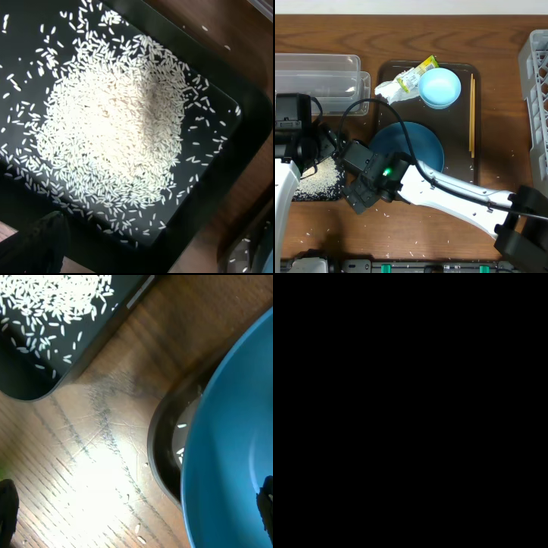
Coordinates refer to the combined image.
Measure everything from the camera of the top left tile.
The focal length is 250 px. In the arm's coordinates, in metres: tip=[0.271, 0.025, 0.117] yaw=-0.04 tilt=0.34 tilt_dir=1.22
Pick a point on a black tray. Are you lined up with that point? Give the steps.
Black tray: at (259, 114)
Going straight down, the gripper lands at: (155, 156)
Offset right in the picture ~ 0.084 m
Offset up in the picture ~ 0.038 m
Picture right, in the arm's axes = (cos(yaw), sin(yaw)) = (cos(-0.04), sin(-0.04)) = (0.999, -0.040)
Picture up, in the arm's axes = (-sin(yaw), cos(yaw)) = (0.040, 0.999)
Move = offset right * picture right + offset up * picture up = 0.084 * (0.999, -0.040) + 0.038 * (0.040, 0.999) = (0.085, 0.035) m
New position = tip + move = (0.271, 0.025) + (0.085, 0.035) = (0.356, 0.060) m
Distance to move = sqrt(0.085**2 + 0.035**2) = 0.092 m
Lined up (within 0.02 m)? 0.092 >= 0.02, so no
